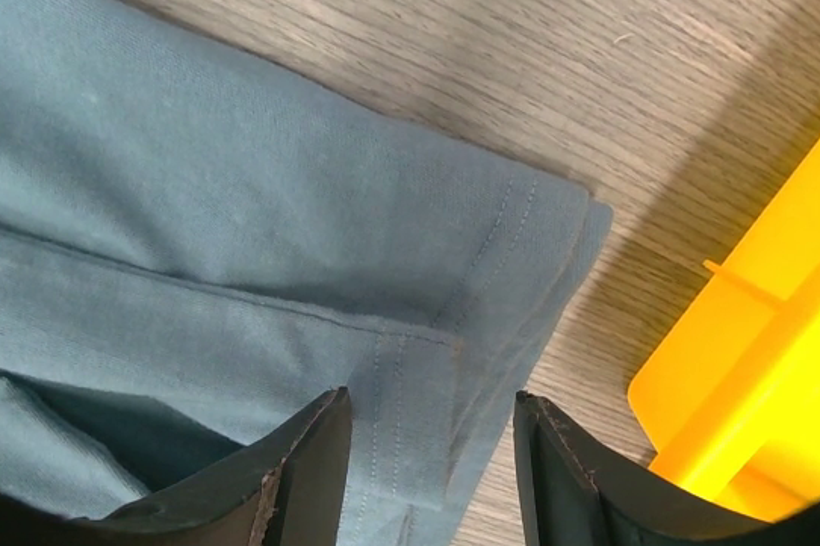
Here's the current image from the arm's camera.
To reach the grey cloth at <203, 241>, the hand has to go left.
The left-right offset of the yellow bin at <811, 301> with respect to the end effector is 7.9 cm to the right.
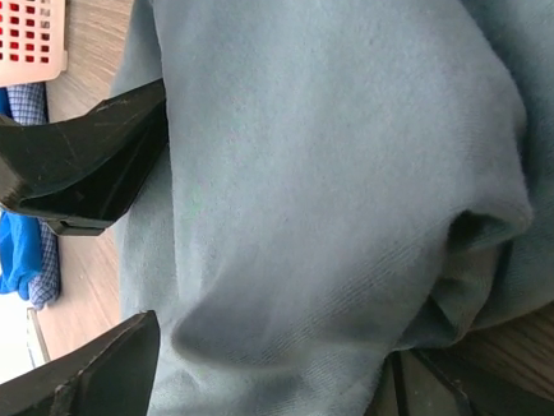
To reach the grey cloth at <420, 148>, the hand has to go right.
